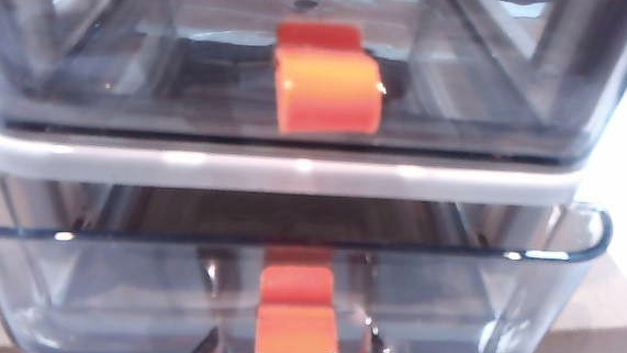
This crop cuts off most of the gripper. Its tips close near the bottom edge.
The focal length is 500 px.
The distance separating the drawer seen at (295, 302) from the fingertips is 2 centimeters.
